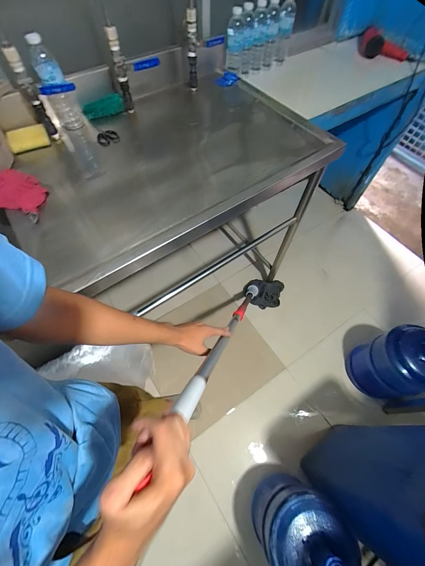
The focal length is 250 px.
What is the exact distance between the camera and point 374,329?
1307mm

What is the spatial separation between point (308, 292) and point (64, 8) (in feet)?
5.032

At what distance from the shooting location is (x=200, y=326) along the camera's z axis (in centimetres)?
55.9

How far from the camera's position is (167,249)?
578 mm

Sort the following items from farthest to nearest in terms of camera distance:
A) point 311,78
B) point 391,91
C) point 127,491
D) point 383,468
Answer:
point 311,78 → point 391,91 → point 383,468 → point 127,491

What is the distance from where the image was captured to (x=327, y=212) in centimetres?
163.0

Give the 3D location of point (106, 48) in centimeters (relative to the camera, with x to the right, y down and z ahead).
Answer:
(-34.4, -75.8, 80.2)

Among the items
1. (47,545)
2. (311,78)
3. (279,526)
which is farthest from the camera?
(311,78)

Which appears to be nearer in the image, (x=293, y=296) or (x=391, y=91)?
(x=391, y=91)

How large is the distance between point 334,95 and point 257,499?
1.858m

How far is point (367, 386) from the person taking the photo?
1.111m

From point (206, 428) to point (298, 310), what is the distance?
0.795m

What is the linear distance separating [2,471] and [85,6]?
1.050 meters

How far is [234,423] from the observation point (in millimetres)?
1141

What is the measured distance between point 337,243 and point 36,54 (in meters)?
1.608

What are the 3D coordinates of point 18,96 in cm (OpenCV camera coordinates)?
(-51.8, -49.9, 66.3)

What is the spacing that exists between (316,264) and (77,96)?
144.2 centimetres

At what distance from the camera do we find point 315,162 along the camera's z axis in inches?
27.22

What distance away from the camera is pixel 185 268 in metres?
1.573

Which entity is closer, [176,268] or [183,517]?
[183,517]

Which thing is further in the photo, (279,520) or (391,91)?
(391,91)

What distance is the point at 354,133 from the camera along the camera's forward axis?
1.412 m

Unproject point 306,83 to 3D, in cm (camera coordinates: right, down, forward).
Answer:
(46.6, -99.3, 123.0)
